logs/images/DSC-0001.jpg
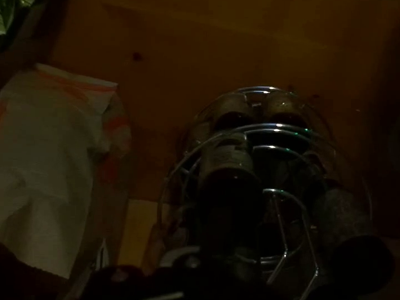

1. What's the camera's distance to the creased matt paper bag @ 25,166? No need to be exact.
approx. 29 cm
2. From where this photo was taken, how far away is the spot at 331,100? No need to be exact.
approx. 47 cm
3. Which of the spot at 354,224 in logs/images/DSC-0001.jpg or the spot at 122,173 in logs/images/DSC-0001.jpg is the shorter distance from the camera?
the spot at 354,224 in logs/images/DSC-0001.jpg
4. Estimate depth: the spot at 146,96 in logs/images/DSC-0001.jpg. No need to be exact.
approx. 49 cm
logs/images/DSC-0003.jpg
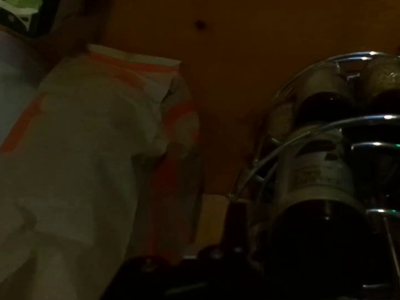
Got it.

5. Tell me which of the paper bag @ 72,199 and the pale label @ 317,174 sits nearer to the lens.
the pale label
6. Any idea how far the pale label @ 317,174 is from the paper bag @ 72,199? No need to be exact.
approx. 12 cm
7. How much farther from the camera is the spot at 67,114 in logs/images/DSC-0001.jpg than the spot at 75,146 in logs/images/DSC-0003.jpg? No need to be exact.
13 cm
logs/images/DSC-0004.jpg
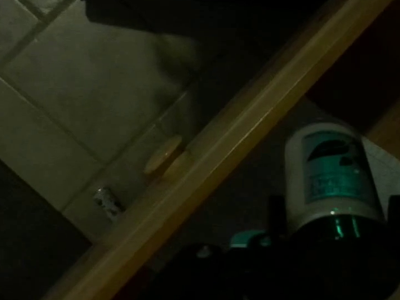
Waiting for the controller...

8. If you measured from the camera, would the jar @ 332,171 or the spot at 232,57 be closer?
the jar @ 332,171
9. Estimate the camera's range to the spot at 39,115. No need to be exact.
approx. 100 cm
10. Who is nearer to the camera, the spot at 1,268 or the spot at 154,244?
the spot at 154,244
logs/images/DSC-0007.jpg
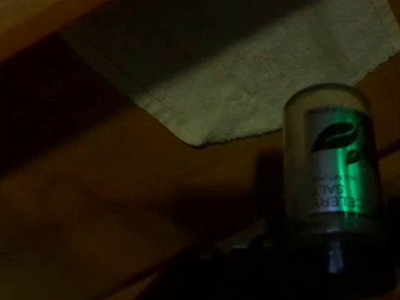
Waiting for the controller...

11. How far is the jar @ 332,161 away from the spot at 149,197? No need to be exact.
approx. 31 cm
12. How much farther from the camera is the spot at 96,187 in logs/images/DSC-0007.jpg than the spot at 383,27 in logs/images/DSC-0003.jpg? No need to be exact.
9 cm
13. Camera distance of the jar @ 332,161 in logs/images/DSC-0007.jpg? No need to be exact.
approx. 15 cm
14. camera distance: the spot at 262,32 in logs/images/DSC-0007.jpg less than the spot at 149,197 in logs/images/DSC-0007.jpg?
yes
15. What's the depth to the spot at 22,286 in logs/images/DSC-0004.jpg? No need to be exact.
approx. 103 cm
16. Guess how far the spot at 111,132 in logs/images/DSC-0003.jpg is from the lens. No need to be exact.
approx. 27 cm
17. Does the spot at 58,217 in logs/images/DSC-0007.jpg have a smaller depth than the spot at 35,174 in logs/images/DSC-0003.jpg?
no
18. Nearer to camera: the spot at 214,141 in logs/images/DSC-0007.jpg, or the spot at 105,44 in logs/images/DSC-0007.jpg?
the spot at 105,44 in logs/images/DSC-0007.jpg
